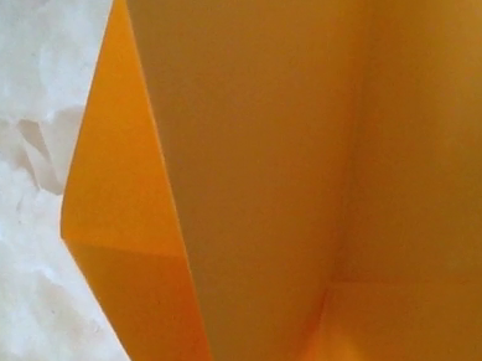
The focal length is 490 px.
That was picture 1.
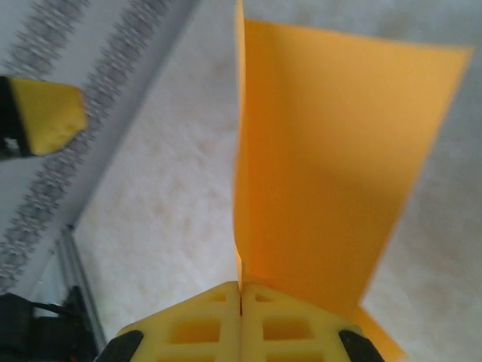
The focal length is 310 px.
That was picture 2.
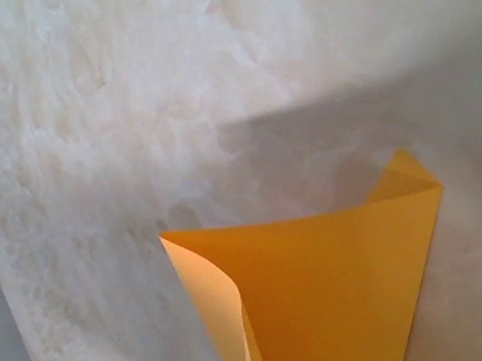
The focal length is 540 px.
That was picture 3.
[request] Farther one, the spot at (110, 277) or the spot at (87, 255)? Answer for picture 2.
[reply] The spot at (87, 255) sits farther back.
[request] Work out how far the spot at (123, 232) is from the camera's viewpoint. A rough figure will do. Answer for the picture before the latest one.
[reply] Close to 51 cm.
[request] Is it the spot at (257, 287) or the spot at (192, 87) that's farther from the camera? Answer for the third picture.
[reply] The more distant is the spot at (192, 87).
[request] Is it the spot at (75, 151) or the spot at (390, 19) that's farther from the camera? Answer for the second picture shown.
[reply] The spot at (75, 151) is the farther one.
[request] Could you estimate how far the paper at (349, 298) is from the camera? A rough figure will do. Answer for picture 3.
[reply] Depth: 13 cm.
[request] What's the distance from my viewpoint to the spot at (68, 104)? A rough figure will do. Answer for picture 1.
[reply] The camera is 14 cm from the spot at (68, 104).
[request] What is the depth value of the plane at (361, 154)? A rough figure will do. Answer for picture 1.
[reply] I'd estimate 9 cm.
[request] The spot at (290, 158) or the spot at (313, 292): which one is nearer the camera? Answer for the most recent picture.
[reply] It looks like the spot at (313, 292) is nearer.
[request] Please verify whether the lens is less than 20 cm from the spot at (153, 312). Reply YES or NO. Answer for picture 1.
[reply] YES.
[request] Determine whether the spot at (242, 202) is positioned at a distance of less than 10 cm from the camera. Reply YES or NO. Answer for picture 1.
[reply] YES.
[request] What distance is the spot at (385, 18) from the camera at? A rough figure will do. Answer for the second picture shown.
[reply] 31 cm or so.
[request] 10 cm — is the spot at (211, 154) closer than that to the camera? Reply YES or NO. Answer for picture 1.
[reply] YES.
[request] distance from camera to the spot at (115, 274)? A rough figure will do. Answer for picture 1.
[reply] Looks like 7 cm.
